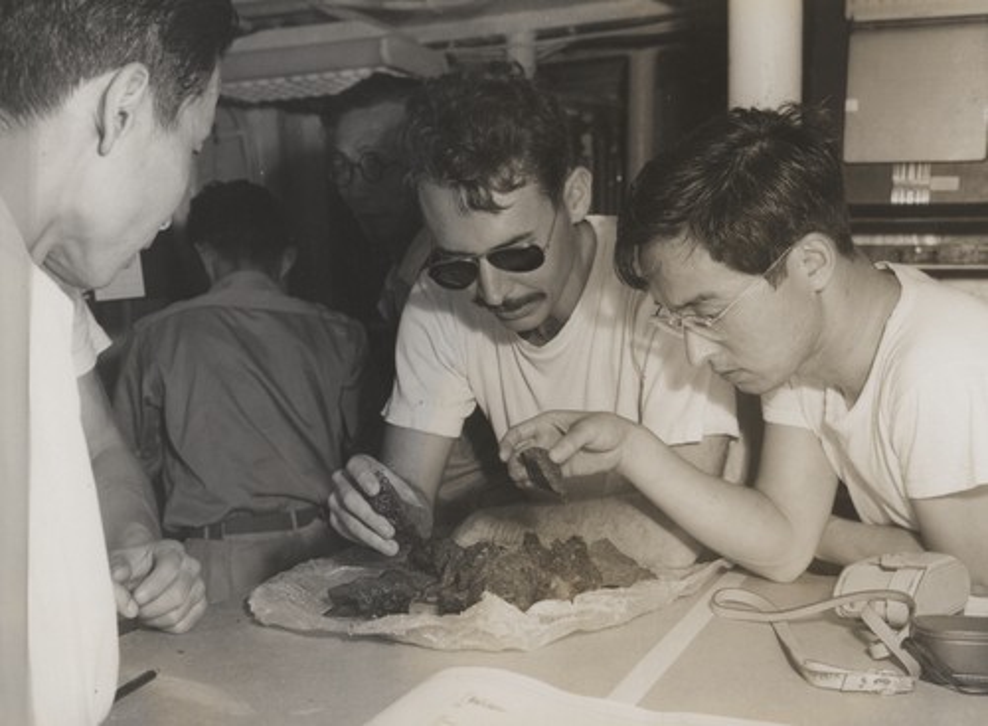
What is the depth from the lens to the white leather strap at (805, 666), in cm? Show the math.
Edge pixels: (710, 606), (914, 610)
Physical size across the line of sight ~ 23.5 cm
Size in the image = sqrt((914 - 710)**2 + (610 - 606)**2) = 204 px
Focal length ~ 980 px
Depth = focal length * physical size / size in the image = 980 * 23.5 / 204 = 112.9 cm
